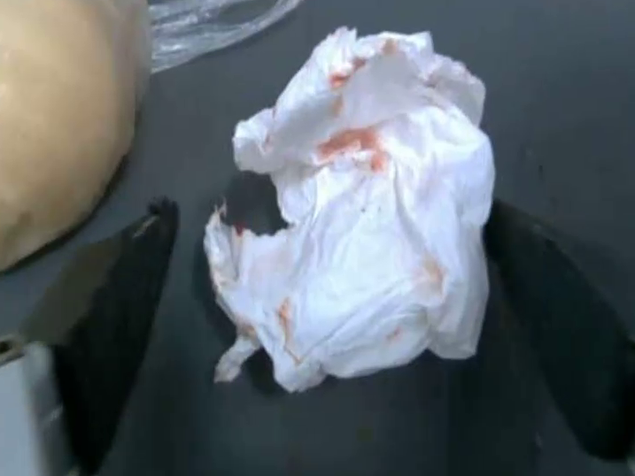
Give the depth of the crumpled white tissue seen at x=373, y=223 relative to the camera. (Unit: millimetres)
100 millimetres.
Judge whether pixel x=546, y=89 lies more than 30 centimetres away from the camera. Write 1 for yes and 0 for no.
0
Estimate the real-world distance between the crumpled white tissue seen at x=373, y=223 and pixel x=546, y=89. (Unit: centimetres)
10.9 centimetres.
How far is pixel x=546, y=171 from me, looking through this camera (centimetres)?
14.7 centimetres.
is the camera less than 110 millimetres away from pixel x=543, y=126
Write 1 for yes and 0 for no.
0
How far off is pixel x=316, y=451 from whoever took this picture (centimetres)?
10.2 centimetres.
